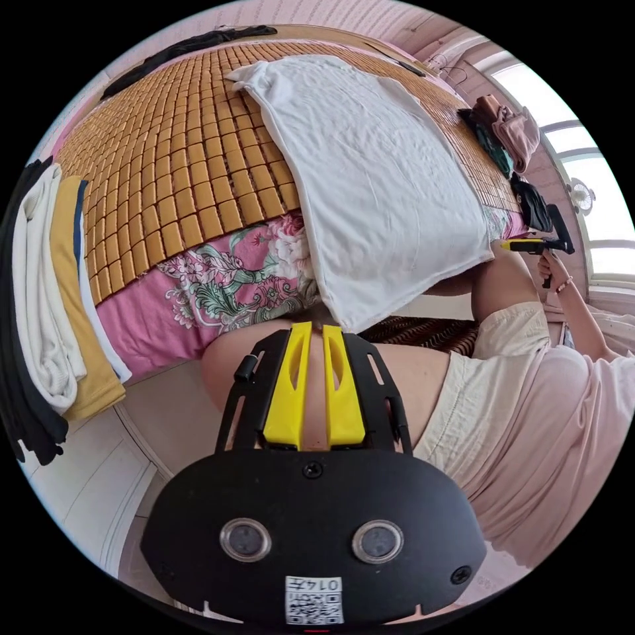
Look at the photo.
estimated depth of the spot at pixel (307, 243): 19.4 cm
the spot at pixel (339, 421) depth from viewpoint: 6.6 cm
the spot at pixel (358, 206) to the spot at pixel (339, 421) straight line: 23.6 cm
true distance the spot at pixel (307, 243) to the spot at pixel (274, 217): 4.6 cm
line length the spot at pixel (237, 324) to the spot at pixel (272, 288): 5.9 cm
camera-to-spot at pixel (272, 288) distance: 19.6 cm
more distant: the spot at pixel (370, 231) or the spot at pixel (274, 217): The spot at pixel (370, 231)
